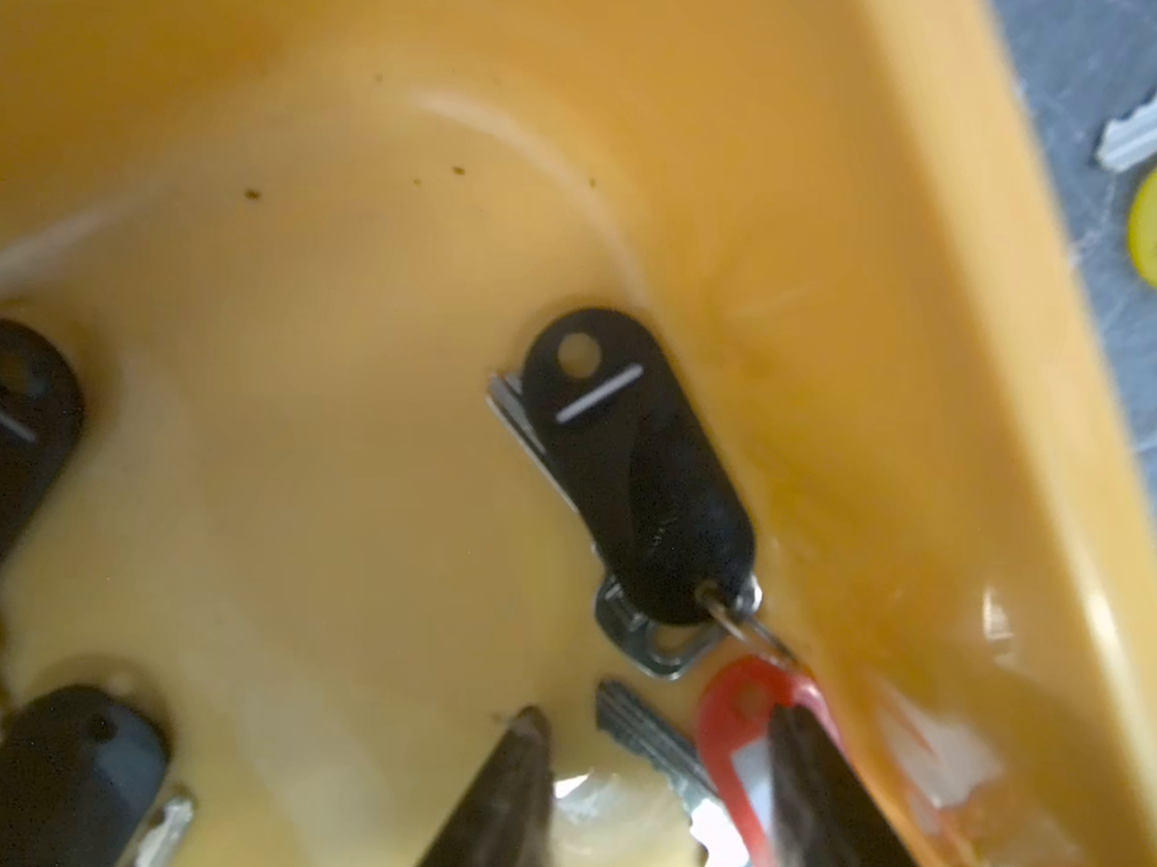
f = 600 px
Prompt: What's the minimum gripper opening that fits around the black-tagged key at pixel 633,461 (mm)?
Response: That'd be about 22mm.

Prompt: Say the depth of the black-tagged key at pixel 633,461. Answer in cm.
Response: Roughly 9.0cm from the viewpoint.

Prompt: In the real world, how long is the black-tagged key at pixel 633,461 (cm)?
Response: around 4.4cm

